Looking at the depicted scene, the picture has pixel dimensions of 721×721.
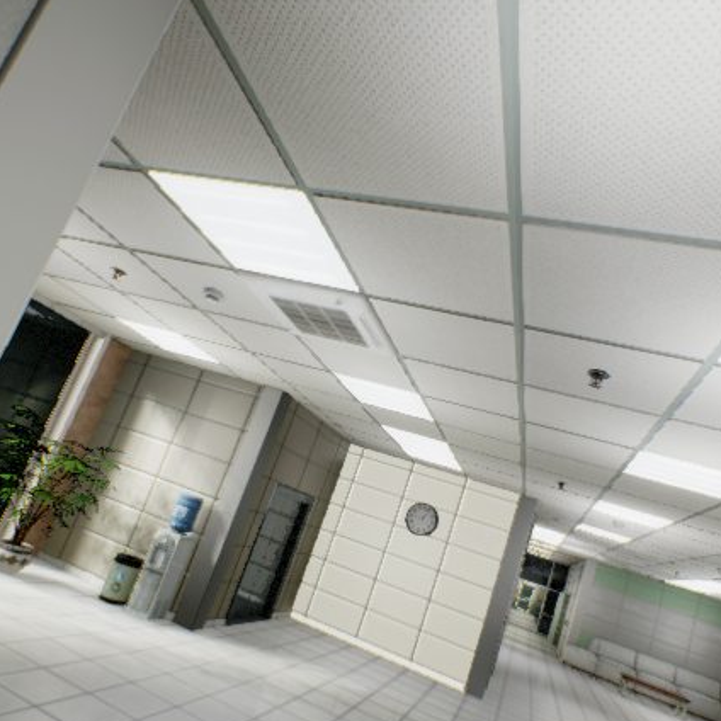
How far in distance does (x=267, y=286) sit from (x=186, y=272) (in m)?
0.87

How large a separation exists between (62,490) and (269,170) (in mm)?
7024

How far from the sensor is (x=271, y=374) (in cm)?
685

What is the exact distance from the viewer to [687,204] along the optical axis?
74.6 inches

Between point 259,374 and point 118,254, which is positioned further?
point 259,374

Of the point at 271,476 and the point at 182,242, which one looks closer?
the point at 182,242

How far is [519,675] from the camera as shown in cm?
1106

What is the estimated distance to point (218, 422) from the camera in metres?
7.63

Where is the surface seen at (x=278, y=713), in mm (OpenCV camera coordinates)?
(-782, 3367, 4870)

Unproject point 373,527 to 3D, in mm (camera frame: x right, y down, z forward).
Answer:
(241, 3042, 9509)

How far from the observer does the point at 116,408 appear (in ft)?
26.9

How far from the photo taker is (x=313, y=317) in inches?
162

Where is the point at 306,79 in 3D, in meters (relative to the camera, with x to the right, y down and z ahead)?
(-0.18, -0.96, 2.02)

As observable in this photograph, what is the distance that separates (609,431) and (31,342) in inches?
273

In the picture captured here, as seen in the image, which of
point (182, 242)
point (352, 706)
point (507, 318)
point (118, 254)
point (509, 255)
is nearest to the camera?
point (509, 255)

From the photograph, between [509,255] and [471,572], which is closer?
[509,255]

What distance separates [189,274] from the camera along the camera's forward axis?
14.4 feet

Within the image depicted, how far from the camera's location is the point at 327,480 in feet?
31.5

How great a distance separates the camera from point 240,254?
3658 millimetres

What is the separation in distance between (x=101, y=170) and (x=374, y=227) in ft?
5.46

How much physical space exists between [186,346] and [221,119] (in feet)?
16.1

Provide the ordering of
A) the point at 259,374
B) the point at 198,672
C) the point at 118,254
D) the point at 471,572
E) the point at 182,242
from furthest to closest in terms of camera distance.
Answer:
the point at 471,572
the point at 259,374
the point at 198,672
the point at 118,254
the point at 182,242

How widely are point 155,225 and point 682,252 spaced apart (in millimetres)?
3062
